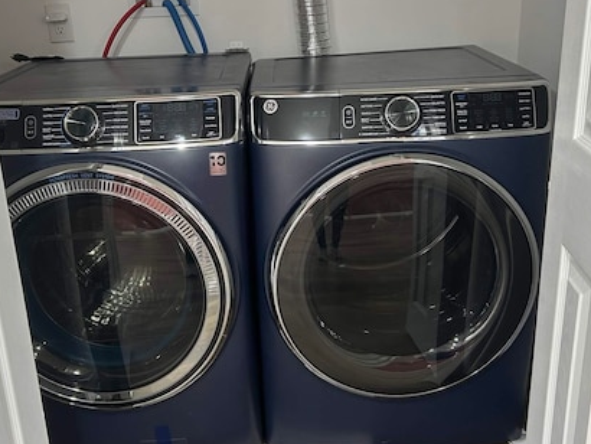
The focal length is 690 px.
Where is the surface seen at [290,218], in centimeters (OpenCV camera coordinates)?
(-1, -1, 153)

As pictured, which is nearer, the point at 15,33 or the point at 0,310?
the point at 0,310

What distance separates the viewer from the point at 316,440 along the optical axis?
178 centimetres

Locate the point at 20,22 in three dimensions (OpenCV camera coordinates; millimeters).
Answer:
(-812, -590, 1981)

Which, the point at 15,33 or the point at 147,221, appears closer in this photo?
the point at 147,221

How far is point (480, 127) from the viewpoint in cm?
151

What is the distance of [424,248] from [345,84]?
16.5 inches

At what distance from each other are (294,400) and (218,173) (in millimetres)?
622

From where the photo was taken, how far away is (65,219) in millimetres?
1530

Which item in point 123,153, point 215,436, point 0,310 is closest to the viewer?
point 0,310

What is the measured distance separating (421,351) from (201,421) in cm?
56

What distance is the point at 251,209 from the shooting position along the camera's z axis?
157cm

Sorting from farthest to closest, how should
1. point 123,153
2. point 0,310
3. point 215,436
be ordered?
point 215,436
point 123,153
point 0,310

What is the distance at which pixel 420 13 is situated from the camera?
202 centimetres

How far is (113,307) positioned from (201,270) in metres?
0.25

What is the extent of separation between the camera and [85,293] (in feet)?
5.30

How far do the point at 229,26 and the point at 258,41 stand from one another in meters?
0.09

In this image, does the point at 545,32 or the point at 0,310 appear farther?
the point at 545,32

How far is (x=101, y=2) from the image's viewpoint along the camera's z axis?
1.96m

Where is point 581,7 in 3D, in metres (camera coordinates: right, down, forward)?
(0.39, -0.30, 0.96)

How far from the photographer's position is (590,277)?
95 cm

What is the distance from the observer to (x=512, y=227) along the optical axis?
62.2 inches

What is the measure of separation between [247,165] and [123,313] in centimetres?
47
